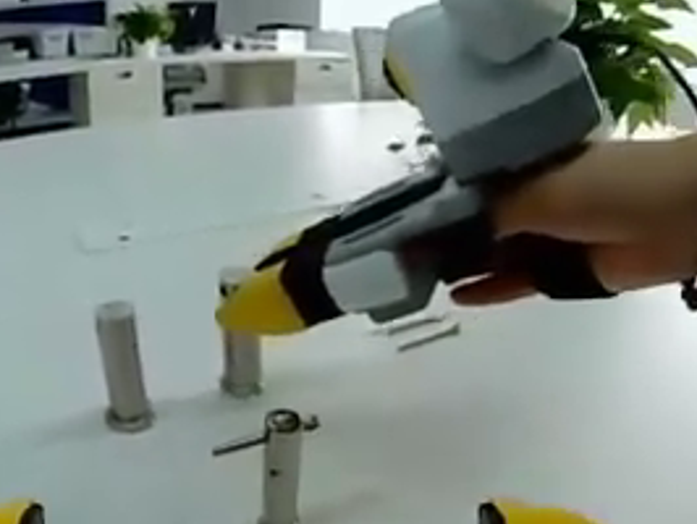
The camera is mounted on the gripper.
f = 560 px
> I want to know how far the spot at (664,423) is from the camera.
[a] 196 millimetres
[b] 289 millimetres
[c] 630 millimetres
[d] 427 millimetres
b
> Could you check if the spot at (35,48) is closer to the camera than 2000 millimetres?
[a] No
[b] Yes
a
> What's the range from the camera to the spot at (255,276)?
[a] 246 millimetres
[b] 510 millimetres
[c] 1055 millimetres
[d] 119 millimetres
a
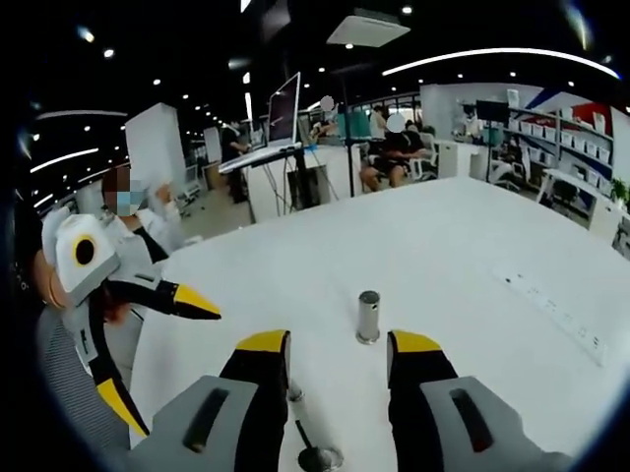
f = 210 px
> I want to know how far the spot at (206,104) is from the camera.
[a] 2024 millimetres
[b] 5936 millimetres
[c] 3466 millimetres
c
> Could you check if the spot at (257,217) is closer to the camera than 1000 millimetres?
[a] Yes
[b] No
b
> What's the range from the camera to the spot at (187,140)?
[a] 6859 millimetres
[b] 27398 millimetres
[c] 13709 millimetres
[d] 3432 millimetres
d
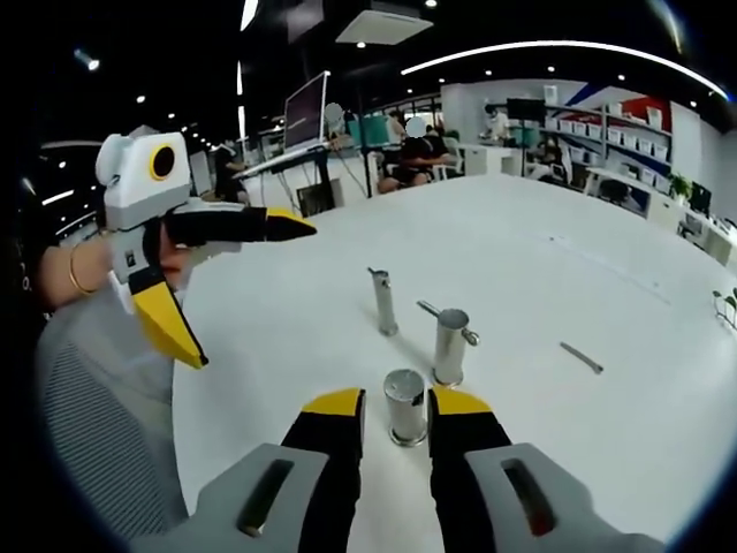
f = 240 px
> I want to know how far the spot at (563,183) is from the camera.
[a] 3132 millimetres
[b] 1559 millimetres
a
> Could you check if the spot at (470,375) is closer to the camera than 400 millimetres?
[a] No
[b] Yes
b
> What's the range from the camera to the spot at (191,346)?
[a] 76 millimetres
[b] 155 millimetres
a
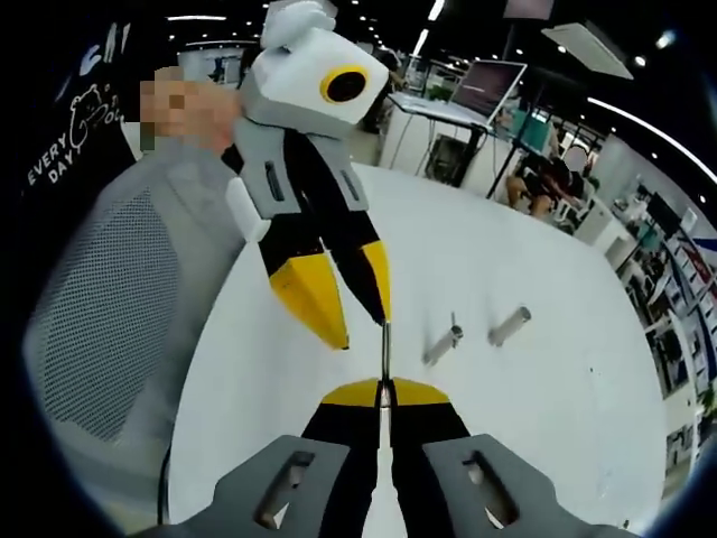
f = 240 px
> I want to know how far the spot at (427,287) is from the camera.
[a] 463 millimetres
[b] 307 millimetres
b
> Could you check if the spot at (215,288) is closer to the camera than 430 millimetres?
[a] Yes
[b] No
a
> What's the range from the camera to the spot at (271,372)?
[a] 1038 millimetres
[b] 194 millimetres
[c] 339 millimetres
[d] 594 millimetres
b
